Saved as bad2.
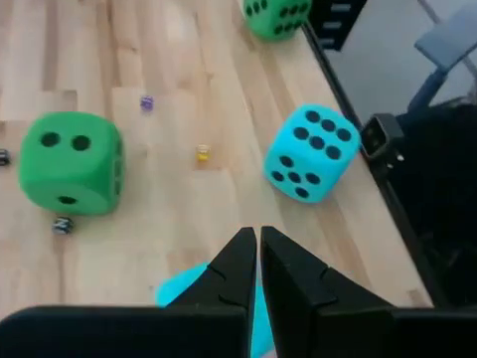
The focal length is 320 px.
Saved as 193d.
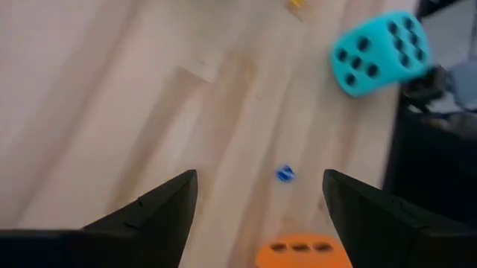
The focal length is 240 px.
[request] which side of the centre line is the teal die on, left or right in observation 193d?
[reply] Right
